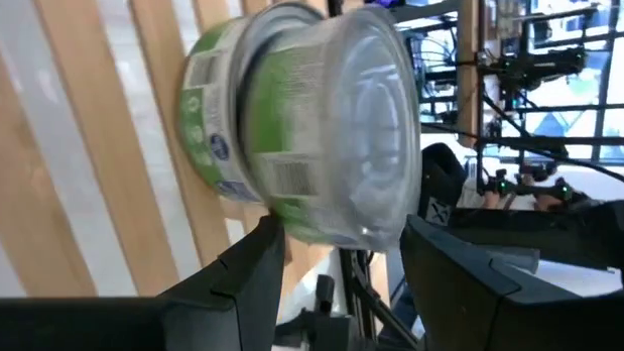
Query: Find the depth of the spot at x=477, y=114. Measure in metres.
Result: 1.552 m
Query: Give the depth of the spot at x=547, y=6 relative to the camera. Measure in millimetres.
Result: 2966 mm
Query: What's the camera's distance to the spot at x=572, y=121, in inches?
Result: 114.0 in
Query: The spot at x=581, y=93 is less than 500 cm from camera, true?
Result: Yes
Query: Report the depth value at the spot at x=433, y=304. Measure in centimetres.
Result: 8.1 cm
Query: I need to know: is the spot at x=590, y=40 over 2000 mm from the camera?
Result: Yes
